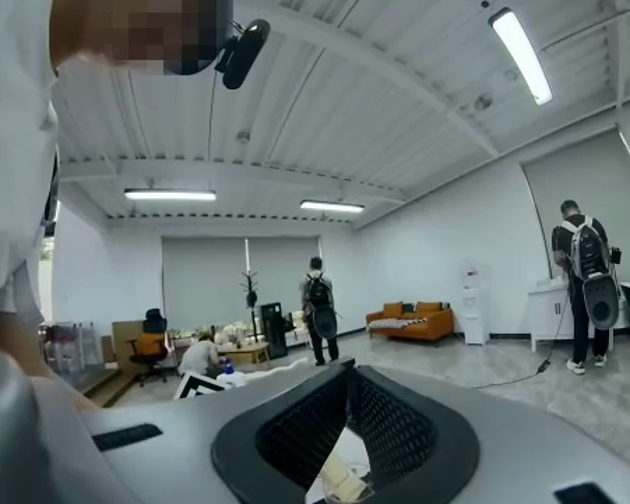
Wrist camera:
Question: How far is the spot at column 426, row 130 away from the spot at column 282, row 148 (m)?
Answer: approx 1.743 m

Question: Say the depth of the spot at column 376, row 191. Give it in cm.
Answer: Somewhere near 351.2 cm.

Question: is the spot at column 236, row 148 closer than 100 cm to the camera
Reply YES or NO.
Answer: NO.

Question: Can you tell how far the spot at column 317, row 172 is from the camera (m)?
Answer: Its depth is about 2.995 m.

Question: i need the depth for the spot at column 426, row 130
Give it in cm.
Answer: About 212.3 cm from the camera.

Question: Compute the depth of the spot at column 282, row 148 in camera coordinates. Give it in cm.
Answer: 242.3 cm from the camera.

